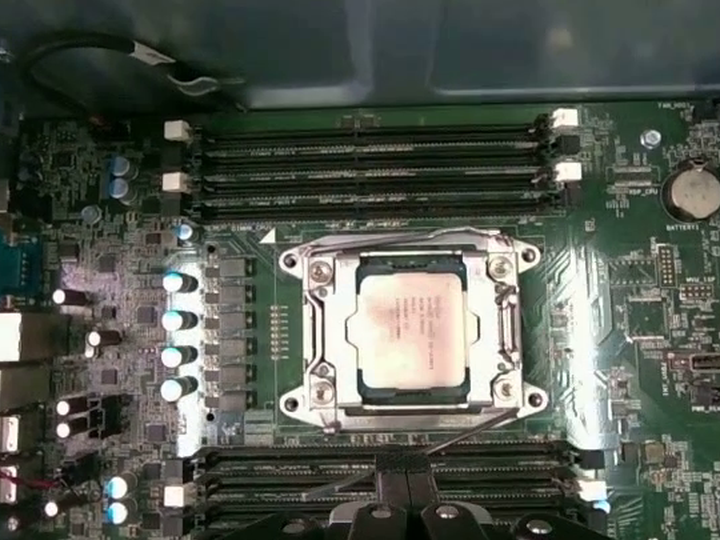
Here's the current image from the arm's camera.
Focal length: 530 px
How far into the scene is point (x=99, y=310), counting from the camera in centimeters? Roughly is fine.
Relative to the camera, point (x=99, y=310) sits at a depth of 21 cm.

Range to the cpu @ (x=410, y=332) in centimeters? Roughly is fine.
The distance between the lens and the cpu @ (x=410, y=332) is 20 cm.

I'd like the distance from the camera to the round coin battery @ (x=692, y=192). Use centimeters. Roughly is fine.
In camera coordinates, the round coin battery @ (x=692, y=192) has a depth of 20 cm.

